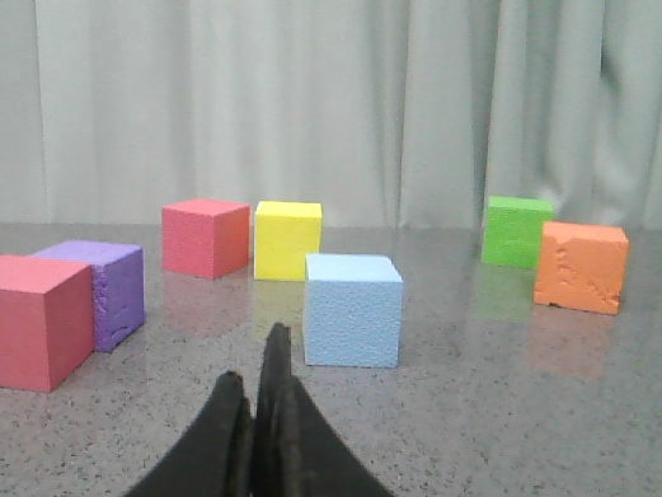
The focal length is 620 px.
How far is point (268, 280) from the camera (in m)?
0.577
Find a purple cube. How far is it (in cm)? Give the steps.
Pixel: (116, 263)
Edges: (80, 240), (137, 327)
Apparent size = √((137 - 80)² + (327 - 240)²) = 104 px
True size ≈ 7.5 cm
Distance = focal length × true size / apparent size = 620 × 7.5 / 104 = 44.7 cm
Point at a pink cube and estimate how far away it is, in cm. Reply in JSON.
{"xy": [206, 231], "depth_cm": 56.3}
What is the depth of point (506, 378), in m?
0.395
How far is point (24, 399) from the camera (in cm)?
35.5
